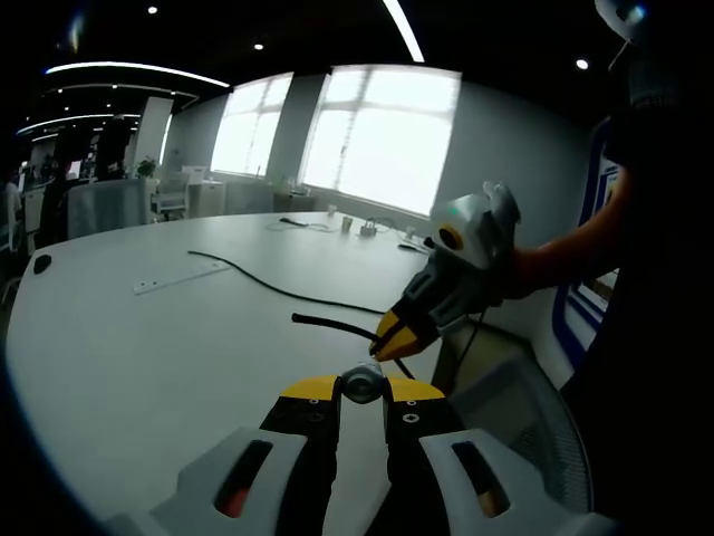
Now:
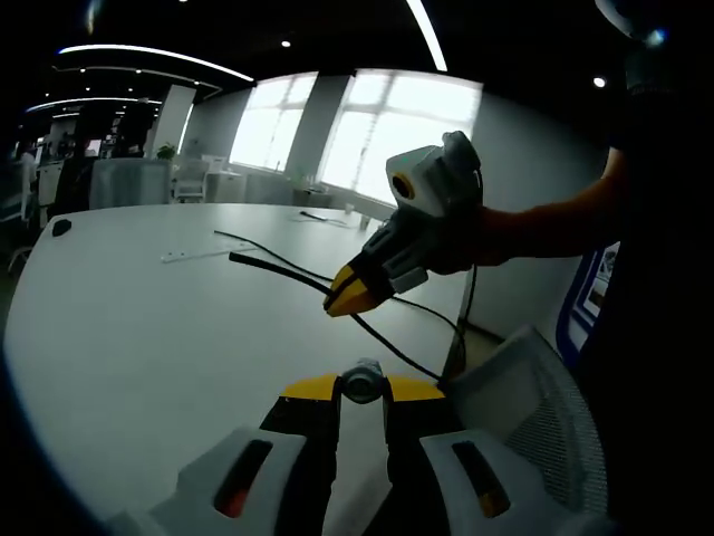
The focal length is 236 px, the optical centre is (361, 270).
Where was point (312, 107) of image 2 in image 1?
[290, 109]
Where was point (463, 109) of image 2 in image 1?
[442, 100]
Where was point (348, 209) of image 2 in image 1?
[331, 210]
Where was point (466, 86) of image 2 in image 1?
[445, 76]
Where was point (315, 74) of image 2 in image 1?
[290, 75]
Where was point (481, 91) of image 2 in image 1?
[460, 80]
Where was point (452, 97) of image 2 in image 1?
[430, 88]
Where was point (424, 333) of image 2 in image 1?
hidden
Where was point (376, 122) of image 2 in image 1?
[354, 119]
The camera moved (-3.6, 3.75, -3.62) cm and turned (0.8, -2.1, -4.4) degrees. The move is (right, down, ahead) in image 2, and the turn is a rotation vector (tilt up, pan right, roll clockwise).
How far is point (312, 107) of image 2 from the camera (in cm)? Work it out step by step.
Same point in image 1: (290, 109)
Lens distortion: too large to triangulate
Estimated depth ~ 300.9 cm
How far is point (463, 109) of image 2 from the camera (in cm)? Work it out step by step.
Same point in image 1: (442, 100)
Lens distortion: too large to triangulate
Estimated depth ~ 211.1 cm
